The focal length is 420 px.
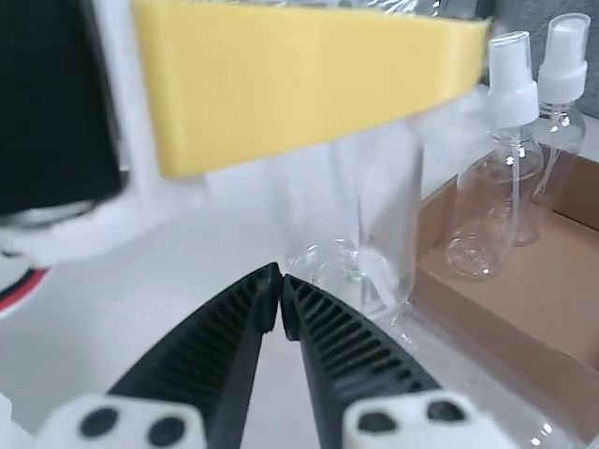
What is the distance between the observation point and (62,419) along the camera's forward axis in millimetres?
72

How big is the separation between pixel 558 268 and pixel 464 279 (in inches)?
2.79

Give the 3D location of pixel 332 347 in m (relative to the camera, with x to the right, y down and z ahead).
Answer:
(0.006, 0.029, 0.099)

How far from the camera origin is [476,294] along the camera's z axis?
303mm

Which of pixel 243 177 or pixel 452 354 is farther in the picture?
pixel 243 177

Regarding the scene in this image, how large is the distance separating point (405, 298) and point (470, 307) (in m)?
0.045

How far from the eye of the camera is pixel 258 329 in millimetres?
119

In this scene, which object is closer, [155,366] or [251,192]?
[155,366]

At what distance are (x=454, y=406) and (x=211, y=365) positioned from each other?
50 mm

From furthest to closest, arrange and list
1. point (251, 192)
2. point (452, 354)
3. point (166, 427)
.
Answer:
point (251, 192) → point (452, 354) → point (166, 427)

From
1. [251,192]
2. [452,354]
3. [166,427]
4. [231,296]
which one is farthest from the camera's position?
[251,192]

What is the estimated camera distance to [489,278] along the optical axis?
312 mm

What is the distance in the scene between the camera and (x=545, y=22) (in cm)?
41.1

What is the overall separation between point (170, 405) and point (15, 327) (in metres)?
0.281

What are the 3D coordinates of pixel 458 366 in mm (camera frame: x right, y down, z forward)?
(92, 86, 258)

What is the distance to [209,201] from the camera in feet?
1.271

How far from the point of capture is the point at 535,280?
30.9cm

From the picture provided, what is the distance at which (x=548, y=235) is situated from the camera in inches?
13.34

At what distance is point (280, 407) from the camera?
0.239 metres

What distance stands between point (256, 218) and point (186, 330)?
26.7 centimetres

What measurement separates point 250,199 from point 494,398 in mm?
249

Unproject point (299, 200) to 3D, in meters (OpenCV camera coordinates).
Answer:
(-0.007, -0.022, 0.387)
